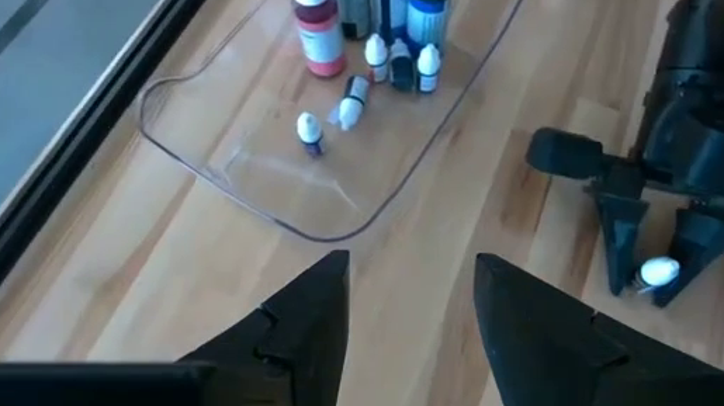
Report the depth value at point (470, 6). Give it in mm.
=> 429 millimeters
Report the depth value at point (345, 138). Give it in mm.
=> 385 millimeters
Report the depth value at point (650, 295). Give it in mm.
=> 320 millimeters
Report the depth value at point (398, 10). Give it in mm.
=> 363 millimeters
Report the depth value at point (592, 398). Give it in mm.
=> 60 millimeters
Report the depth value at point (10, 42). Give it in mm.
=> 1582 millimeters
